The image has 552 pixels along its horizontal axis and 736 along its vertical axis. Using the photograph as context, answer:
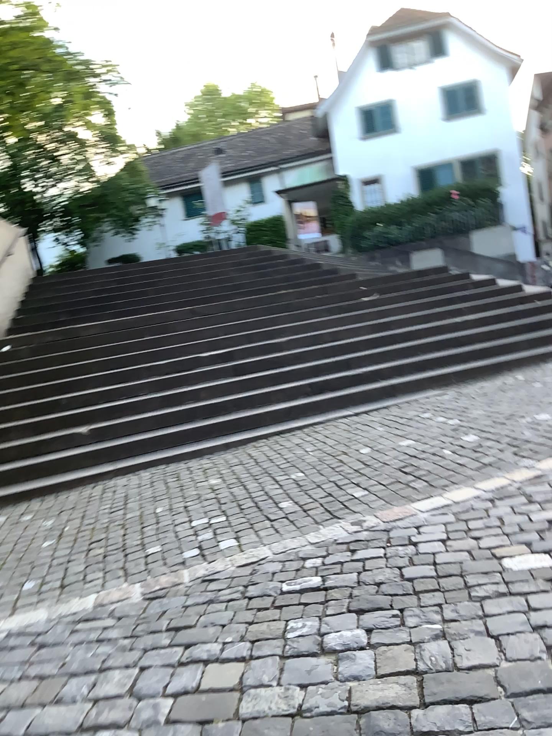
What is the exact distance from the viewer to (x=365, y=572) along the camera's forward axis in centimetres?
282

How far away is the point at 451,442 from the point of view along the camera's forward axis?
4.55 m

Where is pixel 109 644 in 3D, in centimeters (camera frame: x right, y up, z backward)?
(-72, -123, -265)

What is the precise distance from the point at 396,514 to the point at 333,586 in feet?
2.73

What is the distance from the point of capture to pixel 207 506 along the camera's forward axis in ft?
13.7

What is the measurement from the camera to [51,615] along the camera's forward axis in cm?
304

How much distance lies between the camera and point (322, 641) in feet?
7.62

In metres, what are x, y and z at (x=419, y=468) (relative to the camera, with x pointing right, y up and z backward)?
(0.98, -0.73, -4.14)

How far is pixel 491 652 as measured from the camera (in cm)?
205

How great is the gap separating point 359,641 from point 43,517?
10.2 feet

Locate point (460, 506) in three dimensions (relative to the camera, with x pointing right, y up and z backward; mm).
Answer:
(1023, -806, -3383)

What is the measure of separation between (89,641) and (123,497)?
2.02m

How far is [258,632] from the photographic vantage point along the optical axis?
2480mm

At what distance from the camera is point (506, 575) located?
2531 millimetres

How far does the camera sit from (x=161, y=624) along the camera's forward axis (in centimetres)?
272

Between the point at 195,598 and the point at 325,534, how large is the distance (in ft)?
2.65
